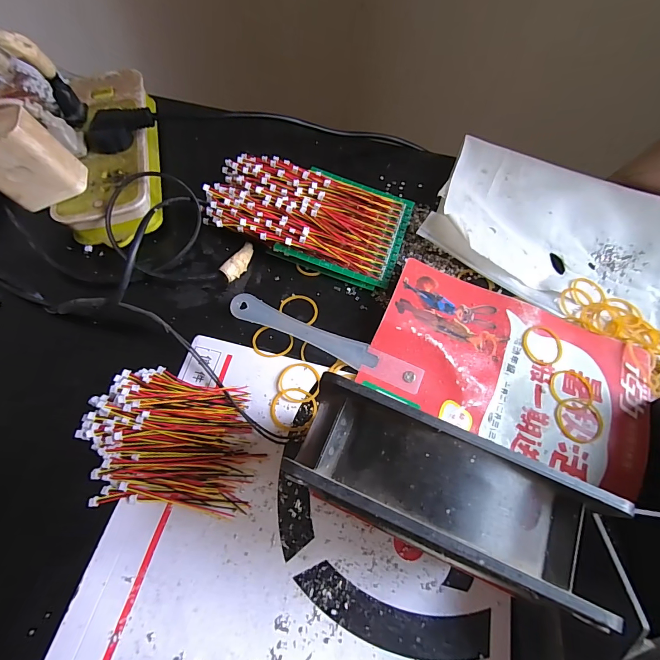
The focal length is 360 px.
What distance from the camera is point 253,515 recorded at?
0.727ft

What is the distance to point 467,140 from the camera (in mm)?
373

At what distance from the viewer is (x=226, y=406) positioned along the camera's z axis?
0.800 ft

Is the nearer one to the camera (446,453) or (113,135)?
(446,453)

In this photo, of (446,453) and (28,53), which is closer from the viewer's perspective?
(446,453)

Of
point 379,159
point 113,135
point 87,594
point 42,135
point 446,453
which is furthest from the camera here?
point 379,159

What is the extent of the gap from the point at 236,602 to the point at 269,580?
0.02 meters

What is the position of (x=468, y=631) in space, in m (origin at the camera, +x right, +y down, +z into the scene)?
(0.079, 0.172, 0.203)

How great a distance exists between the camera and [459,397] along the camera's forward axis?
255mm

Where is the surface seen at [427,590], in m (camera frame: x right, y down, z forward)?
(0.057, 0.153, 0.210)

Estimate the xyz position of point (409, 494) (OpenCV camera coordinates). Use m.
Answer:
(0.027, 0.057, 0.124)

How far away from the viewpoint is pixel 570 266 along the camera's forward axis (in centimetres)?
31.5

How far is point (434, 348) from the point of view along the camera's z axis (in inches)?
10.47

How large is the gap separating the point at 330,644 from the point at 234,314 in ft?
0.71

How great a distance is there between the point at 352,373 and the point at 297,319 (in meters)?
0.06

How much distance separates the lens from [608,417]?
25.0cm

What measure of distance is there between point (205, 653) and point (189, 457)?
10.2cm

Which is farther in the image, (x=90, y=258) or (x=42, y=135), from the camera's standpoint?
(x=90, y=258)

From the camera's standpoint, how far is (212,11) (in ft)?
2.44

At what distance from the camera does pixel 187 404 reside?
240 millimetres

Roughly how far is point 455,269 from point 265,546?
256mm

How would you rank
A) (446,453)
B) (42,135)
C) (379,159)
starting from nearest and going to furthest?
1. (446,453)
2. (42,135)
3. (379,159)

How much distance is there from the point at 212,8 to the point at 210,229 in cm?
72.9
